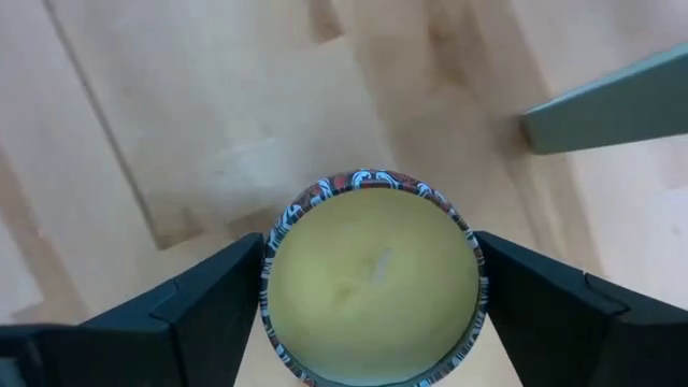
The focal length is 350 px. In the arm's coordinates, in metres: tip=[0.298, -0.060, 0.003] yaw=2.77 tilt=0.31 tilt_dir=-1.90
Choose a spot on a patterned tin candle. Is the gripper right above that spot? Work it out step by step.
Patterned tin candle: at (374, 282)
Spot straight below the gripper: (376, 251)
Offset right in the picture ~ -0.002 m
Offset up in the picture ~ -0.005 m
Picture right, in the arm's axes = (cos(yaw), sin(yaw)) = (cos(2.77), sin(2.77)) = (-0.932, 0.363)
Picture up, in the arm's axes = (-sin(yaw), cos(yaw)) = (-0.363, -0.932)
Move = offset right * picture right + offset up * picture up = -0.002 * (-0.932, 0.363) + (-0.005) * (-0.363, -0.932) = (0.004, 0.004) m
Target = tip + move = (0.298, -0.060) + (0.004, 0.004) = (0.302, -0.056) m
Distance to move = sqrt(0.004**2 + 0.004**2) = 0.006 m
Lined up (within 0.02 m)? 0.006 < 0.02, so yes
